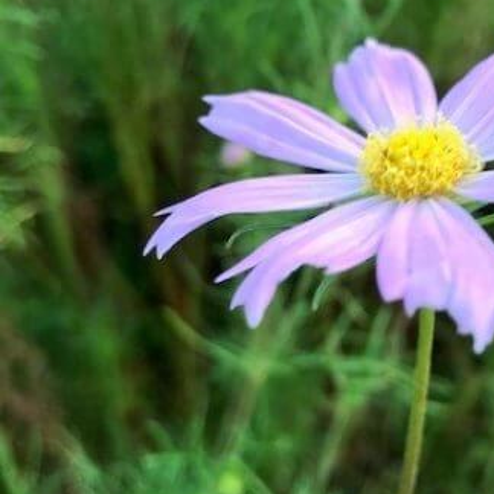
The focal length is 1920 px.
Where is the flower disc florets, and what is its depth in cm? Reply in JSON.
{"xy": [418, 160], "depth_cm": 25.1}
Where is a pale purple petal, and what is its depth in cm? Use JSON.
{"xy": [252, 202], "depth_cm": 24.1}
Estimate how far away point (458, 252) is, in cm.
22.3
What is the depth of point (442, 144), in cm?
25.9
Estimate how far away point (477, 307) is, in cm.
21.4
